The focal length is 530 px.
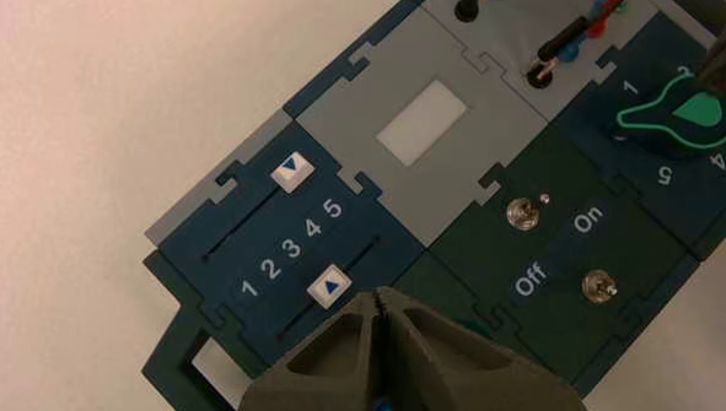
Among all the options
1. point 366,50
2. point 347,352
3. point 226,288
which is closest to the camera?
point 347,352

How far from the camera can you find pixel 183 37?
38.5cm

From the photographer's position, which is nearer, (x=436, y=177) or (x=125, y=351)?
(x=436, y=177)

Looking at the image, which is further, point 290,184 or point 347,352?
point 290,184

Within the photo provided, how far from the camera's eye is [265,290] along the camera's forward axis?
0.268m

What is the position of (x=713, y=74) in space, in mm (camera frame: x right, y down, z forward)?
(145, -54, 227)

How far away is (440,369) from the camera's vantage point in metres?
0.088

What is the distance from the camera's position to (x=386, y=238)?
0.910ft

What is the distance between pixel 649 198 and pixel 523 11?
12.5 centimetres

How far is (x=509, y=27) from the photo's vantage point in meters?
0.306

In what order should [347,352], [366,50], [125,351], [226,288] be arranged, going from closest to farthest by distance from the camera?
[347,352]
[226,288]
[366,50]
[125,351]

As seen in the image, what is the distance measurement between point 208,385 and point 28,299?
0.527 feet

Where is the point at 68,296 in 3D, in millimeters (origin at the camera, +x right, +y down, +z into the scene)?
(-197, 61, 345)

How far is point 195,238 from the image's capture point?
271mm

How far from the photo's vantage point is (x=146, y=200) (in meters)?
0.361

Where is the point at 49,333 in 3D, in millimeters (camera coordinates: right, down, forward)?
(-207, 85, 339)

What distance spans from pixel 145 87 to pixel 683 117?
33.6cm

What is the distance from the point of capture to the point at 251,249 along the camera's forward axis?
27.2 cm

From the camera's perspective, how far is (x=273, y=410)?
7.5 cm

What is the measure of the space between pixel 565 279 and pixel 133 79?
1.032 feet

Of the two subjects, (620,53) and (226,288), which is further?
(620,53)

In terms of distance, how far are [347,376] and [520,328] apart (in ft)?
0.671

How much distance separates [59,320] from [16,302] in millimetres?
32
